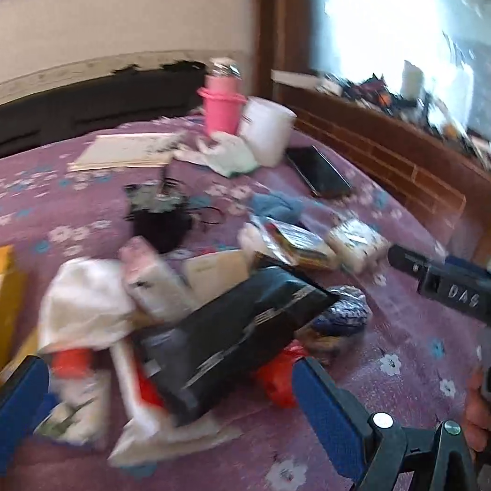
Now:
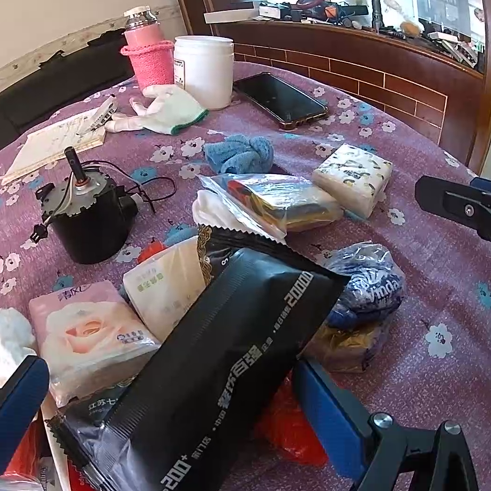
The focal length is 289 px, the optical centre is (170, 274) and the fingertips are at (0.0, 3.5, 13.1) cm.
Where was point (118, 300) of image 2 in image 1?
[179, 276]
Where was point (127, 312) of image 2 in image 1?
[183, 284]
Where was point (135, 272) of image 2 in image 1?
[196, 259]
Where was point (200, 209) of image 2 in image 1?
[245, 235]
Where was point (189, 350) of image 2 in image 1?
[229, 303]
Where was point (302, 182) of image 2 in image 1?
[316, 237]
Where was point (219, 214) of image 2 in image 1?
[257, 241]
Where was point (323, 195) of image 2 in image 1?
[328, 249]
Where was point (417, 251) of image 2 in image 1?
[388, 305]
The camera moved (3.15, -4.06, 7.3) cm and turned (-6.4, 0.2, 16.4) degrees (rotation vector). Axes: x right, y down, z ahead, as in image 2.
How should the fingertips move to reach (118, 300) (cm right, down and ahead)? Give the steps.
Same point in image 1: (179, 276)
Lens distortion: small
Without the rotation = (179, 276) rotated by (6.4, -0.2, -16.4) degrees = (174, 242)
Parallax in y = 242 - 300 = -58 px
Pixels from centre = 242 - 274 = -32 px
Depth = (focal length * move down - pixels from centre * move ahead) / parallax = (289 * (-4.06) - (-32) * 7.3) / (-58) = (-1173.34 - (-233.6)) / (-58) = -939.74 / (-58) = 16.2 cm
Right of the camera = (x - centre x) * depth / focal length = (118 - 170) * 16.2 / 289 = -2.9 cm
Down from the camera = (y - centre y) * depth / focal length = (300 - 274) * 16.2 / 289 = 1.5 cm
From the fingertips = (right, down, depth) - fingertips = (-2.9, 1.5, 16.2) - (0.0, 3.5, 13.1) = (-2.9, -2.0, 3.1) cm
Between the fingers? no
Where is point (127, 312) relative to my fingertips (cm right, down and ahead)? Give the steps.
Same point in image 1: (183, 284)
Lens distortion: small
Without the rotation = (183, 284) rotated by (6.4, -0.2, -16.4) degrees = (180, 248)
Parallax in y = 248 - 312 = -64 px
Pixels from centre = 248 - 274 = -26 px
Depth = (focal length * move down - pixels from centre * move ahead) / parallax = (289 * (-4.06) - (-26) * 7.3) / (-64) = (-1173.34 - (-189.8)) / (-64) = -983.54 / (-64) = 15.4 cm
Right of the camera = (x - centre x) * depth / focal length = (127 - 170) * 15.4 / 289 = -2.3 cm
Down from the camera = (y - centre y) * depth / focal length = (312 - 274) * 15.4 / 289 = 2.0 cm
From the fingertips = (right, down, depth) - fingertips = (-2.3, 2.0, 15.4) - (0.0, 3.5, 13.1) = (-2.3, -1.5, 2.3) cm
Between the fingers? no
